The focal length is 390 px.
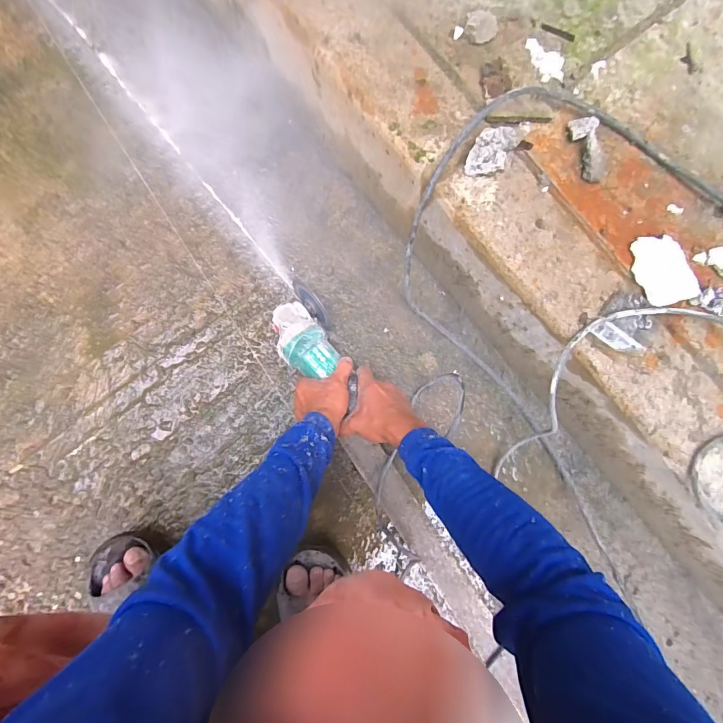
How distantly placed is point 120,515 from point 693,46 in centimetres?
106.2

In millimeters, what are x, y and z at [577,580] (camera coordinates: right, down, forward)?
(172, 175, 313)

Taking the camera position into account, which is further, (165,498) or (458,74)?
(165,498)

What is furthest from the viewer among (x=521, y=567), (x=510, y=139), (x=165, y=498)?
(x=165, y=498)

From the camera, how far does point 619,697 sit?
23.1cm

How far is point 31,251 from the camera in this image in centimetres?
62.3

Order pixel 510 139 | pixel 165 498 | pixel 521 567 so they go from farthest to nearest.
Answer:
1. pixel 165 498
2. pixel 510 139
3. pixel 521 567

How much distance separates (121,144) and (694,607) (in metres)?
1.197

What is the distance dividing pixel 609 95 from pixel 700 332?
339mm

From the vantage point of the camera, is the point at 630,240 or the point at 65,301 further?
the point at 65,301

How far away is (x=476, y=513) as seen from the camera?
382 mm

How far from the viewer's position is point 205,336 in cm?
63.7

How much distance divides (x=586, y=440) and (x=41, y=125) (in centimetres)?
102.8

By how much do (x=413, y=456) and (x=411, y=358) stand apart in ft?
0.785

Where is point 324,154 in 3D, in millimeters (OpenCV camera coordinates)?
(-65, -360, 684)

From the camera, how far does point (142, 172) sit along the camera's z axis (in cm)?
64.3

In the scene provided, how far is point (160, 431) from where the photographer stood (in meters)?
0.611

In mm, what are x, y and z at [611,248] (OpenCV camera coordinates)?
(325, -147, 511)

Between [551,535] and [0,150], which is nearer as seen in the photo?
[551,535]

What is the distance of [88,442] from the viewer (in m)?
0.603

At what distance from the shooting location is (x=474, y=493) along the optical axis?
0.400m

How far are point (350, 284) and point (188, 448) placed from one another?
0.371 meters

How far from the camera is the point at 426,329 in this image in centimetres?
67.2
